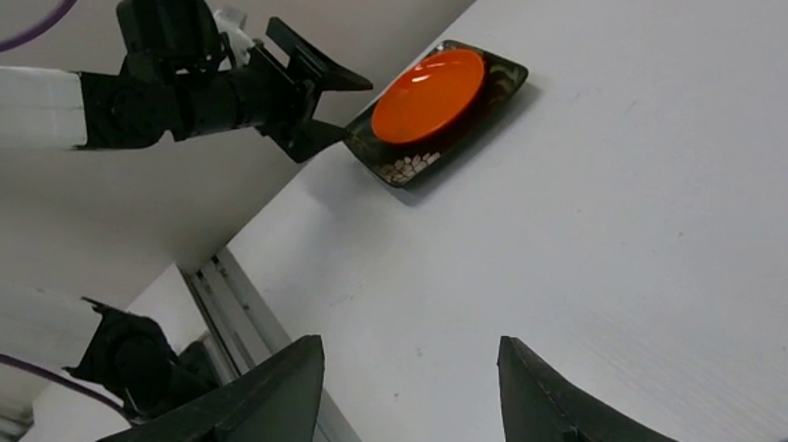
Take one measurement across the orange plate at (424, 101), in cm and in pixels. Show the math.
True size ≈ 15.0 cm
Edge pixels: (375, 134), (482, 59)
Apparent size = √((482 − 375)² + (134 − 59)²) = 131 px
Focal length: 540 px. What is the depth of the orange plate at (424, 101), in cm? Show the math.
Depth = focal length × true size / apparent size = 540 × 15.0 / 131 = 61.8 cm
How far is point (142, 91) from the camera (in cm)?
43.1
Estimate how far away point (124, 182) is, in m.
0.680
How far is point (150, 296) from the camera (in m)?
0.737
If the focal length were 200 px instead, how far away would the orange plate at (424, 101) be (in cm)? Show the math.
Depth = focal length × true size / apparent size = 200 × 15.0 / 131 = 22.9 cm
